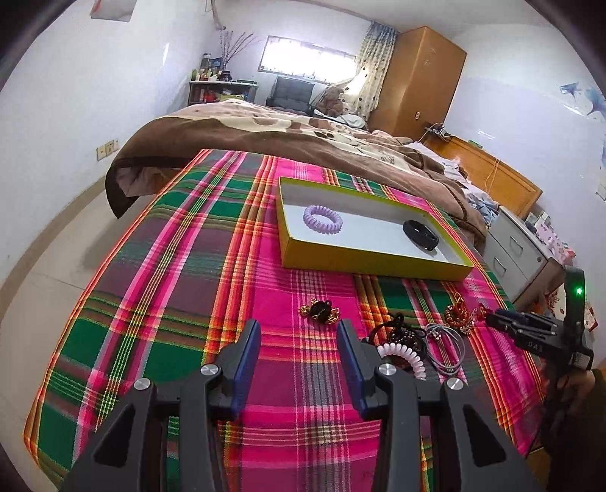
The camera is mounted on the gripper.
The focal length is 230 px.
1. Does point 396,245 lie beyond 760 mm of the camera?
No
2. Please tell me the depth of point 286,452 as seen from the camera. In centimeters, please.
10.3 cm
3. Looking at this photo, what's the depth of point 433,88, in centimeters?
156.5 cm
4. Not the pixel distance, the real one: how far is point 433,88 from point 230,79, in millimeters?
2213 mm
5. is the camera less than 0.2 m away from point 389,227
No
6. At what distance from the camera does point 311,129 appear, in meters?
1.077 m
